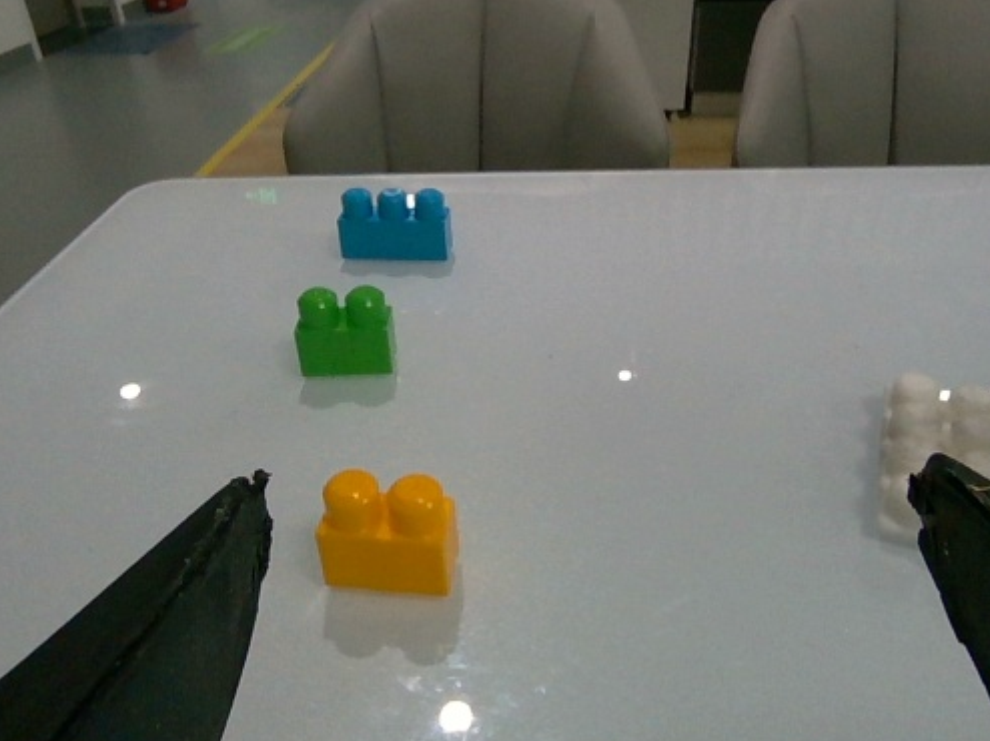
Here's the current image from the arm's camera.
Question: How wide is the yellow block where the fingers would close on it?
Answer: The estimated width of the yellow block is 6.7 centimeters.

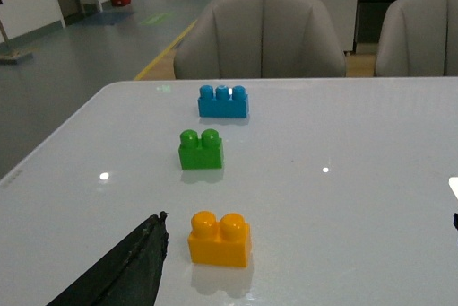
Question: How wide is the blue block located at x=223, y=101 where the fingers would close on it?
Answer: The estimated width of the blue block located at x=223, y=101 is 6.4 centimeters.

